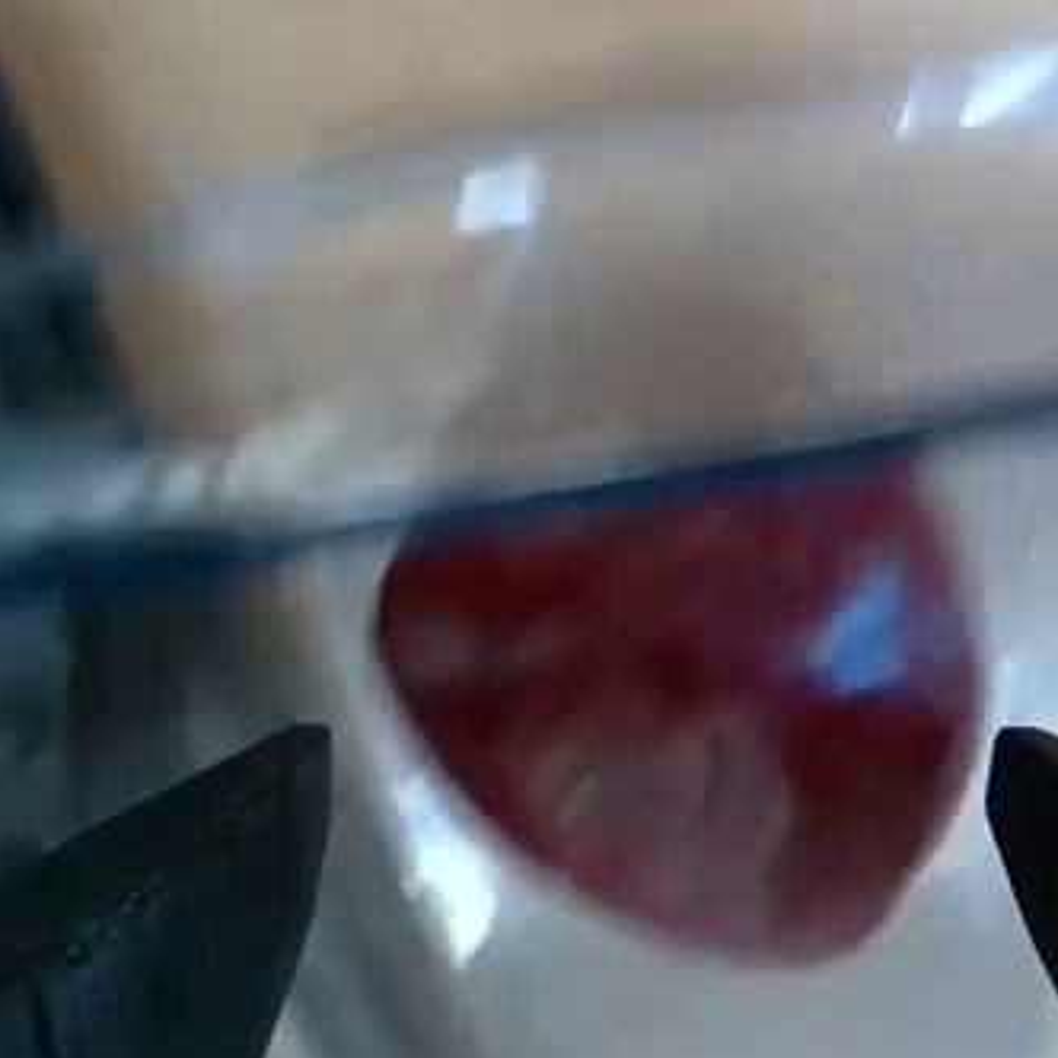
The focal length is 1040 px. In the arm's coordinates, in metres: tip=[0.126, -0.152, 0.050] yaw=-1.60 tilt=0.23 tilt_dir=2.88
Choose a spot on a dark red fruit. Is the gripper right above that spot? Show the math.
Dark red fruit: pixel (747, 616)
Where the gripper would land: (651, 599)
Offset right in the picture ≈ 0.012 m
Offset up in the picture ≈ -0.002 m
Picture right, in the arm's axes = (cos(yaw), sin(yaw)) = (cos(-1.60), sin(-1.60)) = (-0.029, -1.000)
Picture up, in the arm's axes = (-sin(yaw), cos(yaw)) = (1.000, -0.029)
Move = offset right × picture right + offset up × picture up = 0.012 × (-0.029, -1.000) + (-0.002) × (1.000, -0.029) = (-0.002, -0.012) m
Target = tip + move = (0.126, -0.152) + (-0.002, -0.012) = (0.124, -0.164) m
Distance to move = √((-0.002)² + (-0.012)²) = 0.012 m
Lined up (within 0.02 m)? 0.012 < 0.02, so yes
